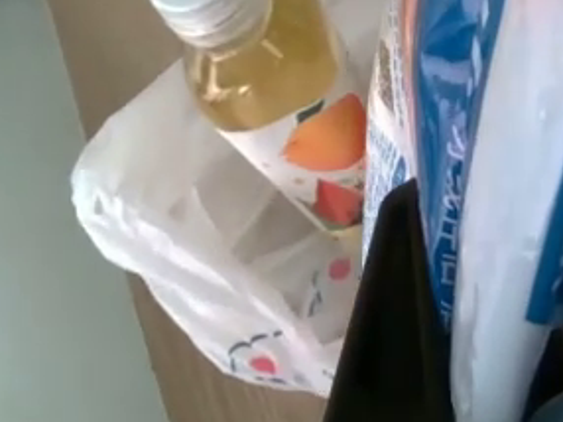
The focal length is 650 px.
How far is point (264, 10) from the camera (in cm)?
23.0
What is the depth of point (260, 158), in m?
0.29
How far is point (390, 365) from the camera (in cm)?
8.3
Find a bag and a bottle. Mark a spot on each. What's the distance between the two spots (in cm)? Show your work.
Bag: at (187, 219), depth ≈ 28.8 cm
Bottle: at (274, 89), depth ≈ 25.0 cm
Gap across the image ≈ 6.7 cm
Depth gap = 28.8 − 25.0 = 3.8 cm
Straight-line distance = √(gap across the image² + depth gap²) = √(6.7² + 3.8²) = 7.7 cm
